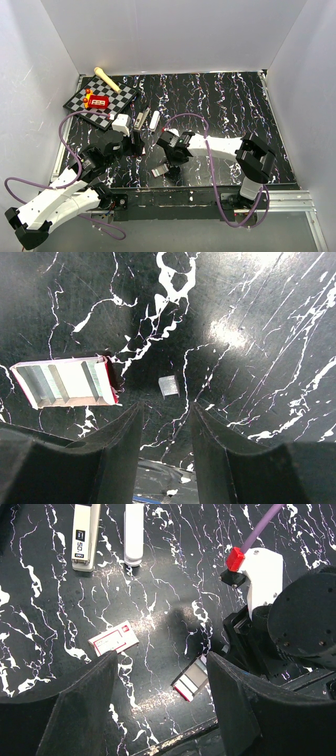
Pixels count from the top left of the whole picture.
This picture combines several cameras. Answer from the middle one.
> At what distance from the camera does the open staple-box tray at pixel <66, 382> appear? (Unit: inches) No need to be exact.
Roughly 6 in.
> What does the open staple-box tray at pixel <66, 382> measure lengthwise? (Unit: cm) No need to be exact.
It's about 7 cm long.
